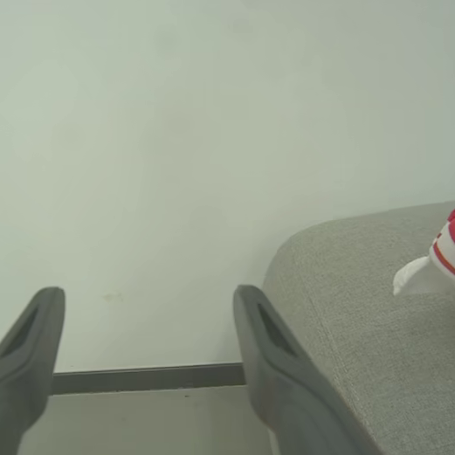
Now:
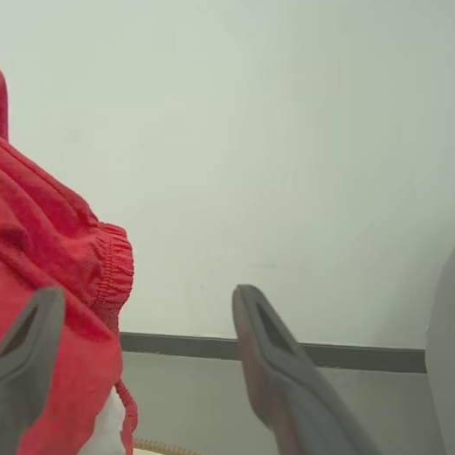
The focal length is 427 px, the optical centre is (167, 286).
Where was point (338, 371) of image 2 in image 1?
[190, 391]
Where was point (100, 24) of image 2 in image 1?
out of view
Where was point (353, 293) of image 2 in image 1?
[192, 314]
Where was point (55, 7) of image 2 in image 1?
out of view
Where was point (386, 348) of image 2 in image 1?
[228, 364]
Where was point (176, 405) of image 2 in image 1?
[27, 447]
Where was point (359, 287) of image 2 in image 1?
[197, 308]
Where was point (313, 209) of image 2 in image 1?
[145, 235]
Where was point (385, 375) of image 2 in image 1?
[230, 389]
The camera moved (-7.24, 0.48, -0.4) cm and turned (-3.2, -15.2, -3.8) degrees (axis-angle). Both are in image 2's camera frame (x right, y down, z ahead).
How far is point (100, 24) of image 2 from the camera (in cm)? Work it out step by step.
In image 1: out of view, so can't triangulate
Depth by eye ≈ 59.3 cm
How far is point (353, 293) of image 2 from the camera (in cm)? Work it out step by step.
In image 1: (192, 314)
Lens distortion: small
Without the rotation = (192, 314) rotated by (3.2, 15.2, 3.8) degrees = (309, 296)
Disparity in x = 309 - 353 = -44 px
Pixels from centre = 309 - 167 = 142 px
Depth = (focal length · move right - pixels from centre · move ahead) / disparity = (427 · (-7.24) - 142 · (-0.4)) / (-44) = (-3091.48 - (-56.8)) / (-44) = -3034.68 / (-44) = 69.0 cm
